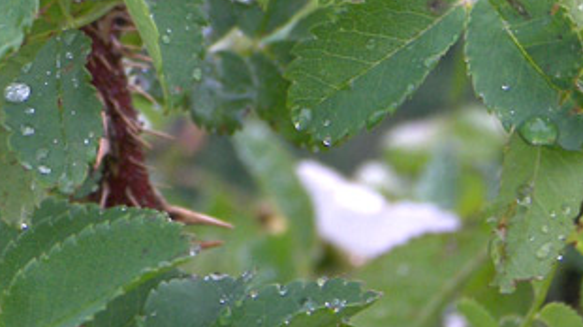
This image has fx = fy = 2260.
Please tell me the depth of the white petal at [365, 215] as seen from the camera.
=> 279mm
Please tell me the depth of the thorny stem at [126, 160] as seen from the camera.
=> 197mm
Please tell me the depth of the spot at [386, 46] as seen from the camera.
=> 185mm
Please tell me the depth of the spot at [484, 42] as seen from the camera.
=> 184mm
Please tell me the depth of the spot at [567, 4] as seen from the camera.
=> 187mm
